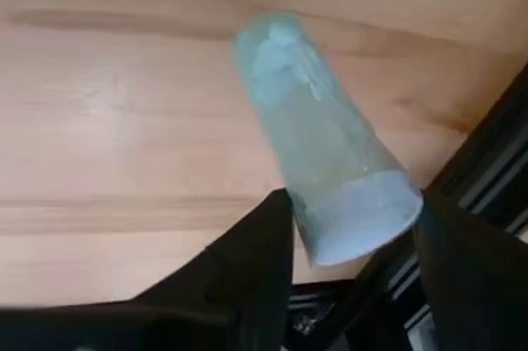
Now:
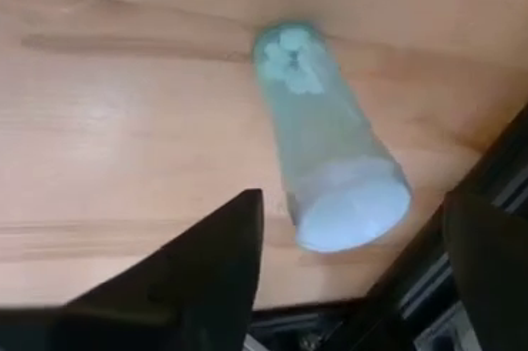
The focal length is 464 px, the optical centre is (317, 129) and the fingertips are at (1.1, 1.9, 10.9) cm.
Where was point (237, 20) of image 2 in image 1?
[223, 0]
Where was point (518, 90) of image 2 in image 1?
[502, 71]
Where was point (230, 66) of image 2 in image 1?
[218, 45]
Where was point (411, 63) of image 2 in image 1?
[394, 43]
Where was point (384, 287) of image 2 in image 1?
[374, 269]
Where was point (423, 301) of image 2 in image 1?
[410, 285]
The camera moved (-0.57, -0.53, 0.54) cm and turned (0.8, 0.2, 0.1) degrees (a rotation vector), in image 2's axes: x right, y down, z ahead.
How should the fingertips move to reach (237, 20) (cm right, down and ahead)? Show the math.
In image 1: (223, 0)
Lens distortion: small
With the camera's turn undone = (223, 0) rotated by (-0.8, -0.2, -0.1) degrees = (221, 7)
Shift in x = 221 − 237 = -16 px
Pixels from centre = 221 − 317 = -96 px
Depth = (focal length × move right − pixels from centre × move ahead) / shift = (464 × (-0.57) − (-96) × 0.54) / (-16) = (-264.48 − (-51.84)) / (-16) = -212.64 / (-16) = 13.3 cm
Right of the camera = (x − centre x) × depth / focal length = (237 − 317) × 13.3 / 464 = -2.3 cm
Down from the camera = (y − centre y) × depth / focal length = (20 − 129) × 13.3 / 464 = -3.1 cm
From the fingertips = (right, down, depth) − fingertips = (-2.3, -3.1, 13.3) − (1.1, 1.9, 10.9) = (-3.4, -5.0, 2.4) cm
Between the fingers? no
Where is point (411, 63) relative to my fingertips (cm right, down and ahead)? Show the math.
In image 1: (394, 43)
Lens distortion: small
With the camera's turn undone = (394, 43) rotated by (-0.8, -0.2, -0.1) degrees = (392, 50)
Shift in x = 392 − 411 = -19 px
Pixels from centre = 392 − 317 = 75 px
Depth = (focal length × move right − pixels from centre × move ahead) / shift = (464 × (-0.57) − 75 × 0.54) / (-19) = (-264.48 − 40.5) / (-19) = -304.98 / (-19) = 16.1 cm
Right of the camera = (x − centre x) × depth / focal length = (411 − 317) × 16.1 / 464 = 3.3 cm
Down from the camera = (y − centre y) × depth / focal length = (63 − 129) × 16.1 / 464 = -2.3 cm
From the fingertips = (right, down, depth) − fingertips = (3.3, -2.3, 16.1) − (1.1, 1.9, 10.9) = (2.2, -4.2, 5.2) cm
Between the fingers? no
